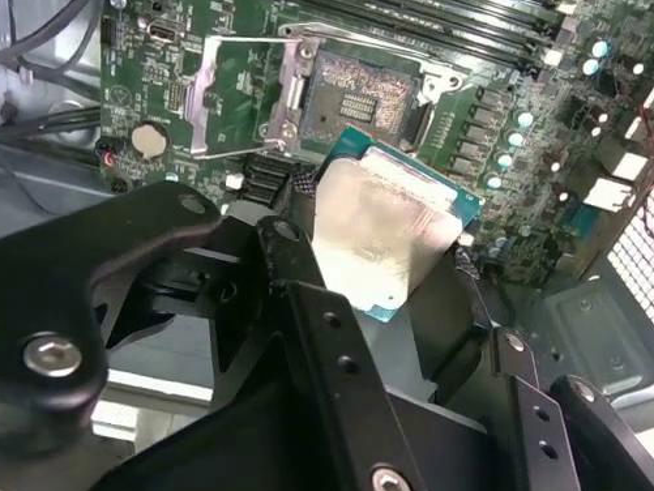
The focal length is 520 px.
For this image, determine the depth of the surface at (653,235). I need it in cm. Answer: Approximately 26.7 cm
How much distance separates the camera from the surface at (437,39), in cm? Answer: Approximately 27.5 cm
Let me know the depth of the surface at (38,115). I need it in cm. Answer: Approximately 32.6 cm
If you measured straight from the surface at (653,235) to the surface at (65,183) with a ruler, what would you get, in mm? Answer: Approximately 340 mm
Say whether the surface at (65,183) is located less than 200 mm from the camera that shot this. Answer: No
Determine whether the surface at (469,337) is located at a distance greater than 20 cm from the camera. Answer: No
